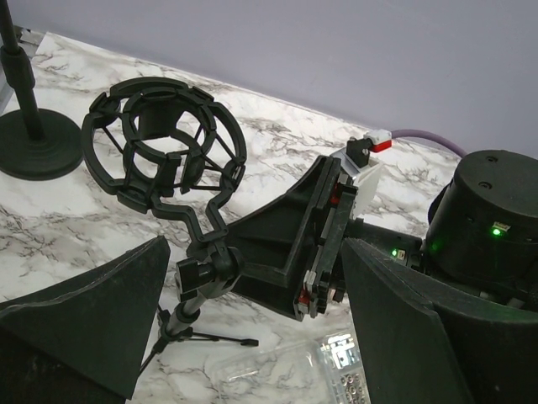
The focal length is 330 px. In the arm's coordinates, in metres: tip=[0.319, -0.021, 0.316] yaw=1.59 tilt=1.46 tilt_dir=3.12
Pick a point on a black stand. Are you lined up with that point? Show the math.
Black stand: pixel (39, 139)
Going straight down, the gripper lands at: (166, 352)
Error right in the picture: about -0.205 m
Error up in the picture: about 0.236 m
Picture right, in the arm's axes = (cos(yaw), sin(yaw)) = (cos(1.59), sin(1.59)) = (-0.019, 1.000)
Picture up, in the arm's axes = (-sin(yaw), cos(yaw)) = (-1.000, -0.019)
Move = error right * picture right + error up * picture up = -0.205 * (-0.019, 1.000) + 0.236 * (-1.000, -0.019) = (-0.232, -0.209) m
New position = tip + move = (0.319, -0.021) + (-0.232, -0.209) = (0.087, -0.230) m
Distance to move = sqrt((-0.232)^2 + (-0.209)^2) = 0.312 m
Lined up (within 0.02 m)? 0.312 >= 0.02, so no
